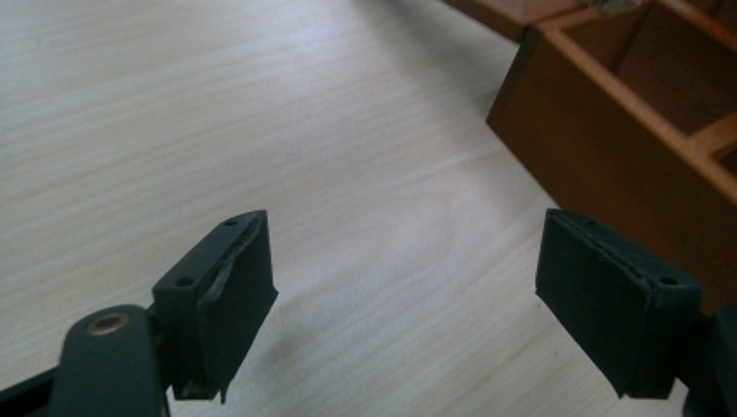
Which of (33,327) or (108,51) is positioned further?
(108,51)

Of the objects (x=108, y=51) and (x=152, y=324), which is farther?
(x=108, y=51)

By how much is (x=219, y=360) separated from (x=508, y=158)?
0.478ft

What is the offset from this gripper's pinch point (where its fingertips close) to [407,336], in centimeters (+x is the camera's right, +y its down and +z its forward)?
(0.3, 3.7, 1.5)

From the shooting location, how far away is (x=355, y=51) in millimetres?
198

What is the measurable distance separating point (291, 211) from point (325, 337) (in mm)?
51

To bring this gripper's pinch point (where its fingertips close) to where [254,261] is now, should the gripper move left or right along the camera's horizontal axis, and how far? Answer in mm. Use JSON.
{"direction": "left", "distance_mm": 36}

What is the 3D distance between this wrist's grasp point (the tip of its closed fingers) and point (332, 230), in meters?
0.041

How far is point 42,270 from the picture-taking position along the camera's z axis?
0.129 metres

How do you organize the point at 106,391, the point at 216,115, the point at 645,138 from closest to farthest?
1. the point at 106,391
2. the point at 645,138
3. the point at 216,115

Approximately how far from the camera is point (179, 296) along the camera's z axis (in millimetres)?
62

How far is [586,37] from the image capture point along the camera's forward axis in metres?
0.146

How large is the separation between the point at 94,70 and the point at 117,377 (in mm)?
183

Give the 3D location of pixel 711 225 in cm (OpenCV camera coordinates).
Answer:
(10.4, 0.5, 11.3)

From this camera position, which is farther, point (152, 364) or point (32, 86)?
point (32, 86)

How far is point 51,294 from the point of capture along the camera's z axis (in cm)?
12.5

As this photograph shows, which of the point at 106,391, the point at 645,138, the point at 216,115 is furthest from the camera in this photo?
the point at 216,115

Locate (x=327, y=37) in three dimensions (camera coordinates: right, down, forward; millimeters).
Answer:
(-21, -92, 202)

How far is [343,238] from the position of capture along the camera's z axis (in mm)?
144

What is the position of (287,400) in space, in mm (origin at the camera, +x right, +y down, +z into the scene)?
(-24, 59, 114)

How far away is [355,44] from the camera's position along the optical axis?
201 mm

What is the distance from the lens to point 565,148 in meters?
0.147

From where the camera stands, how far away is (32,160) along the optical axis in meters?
0.150

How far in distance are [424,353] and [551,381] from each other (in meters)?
0.043

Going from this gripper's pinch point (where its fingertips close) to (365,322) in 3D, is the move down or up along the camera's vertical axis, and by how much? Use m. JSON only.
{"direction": "down", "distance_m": 0.033}

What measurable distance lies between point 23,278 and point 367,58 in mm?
170

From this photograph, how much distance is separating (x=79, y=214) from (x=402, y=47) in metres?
0.167
